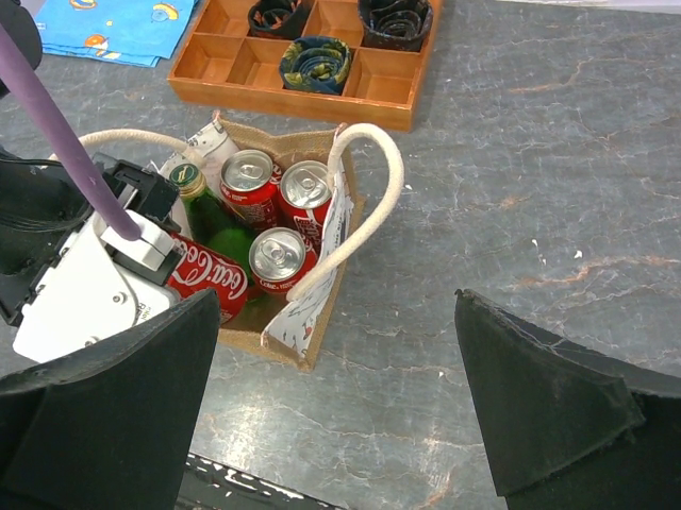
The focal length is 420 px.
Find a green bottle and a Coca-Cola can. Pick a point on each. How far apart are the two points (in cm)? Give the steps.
Green bottle: pixel (216, 228), depth: about 38.4 cm
Coca-Cola can: pixel (282, 255), depth: about 38.1 cm
Offset in the image plane: about 6.6 cm
Depth offset = 38.4 - 38.1 = 0.3 cm
Total distance = sqrt(offset in the image plane^2 + depth offset^2) = sqrt(6.6^2 + 0.3^2) = 6.6 cm
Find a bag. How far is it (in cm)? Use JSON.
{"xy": [275, 329], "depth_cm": 32.9}
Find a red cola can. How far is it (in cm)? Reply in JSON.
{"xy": [303, 190], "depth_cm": 40.2}
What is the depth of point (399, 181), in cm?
27.2
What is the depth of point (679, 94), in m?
0.517
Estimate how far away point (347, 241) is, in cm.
28.1
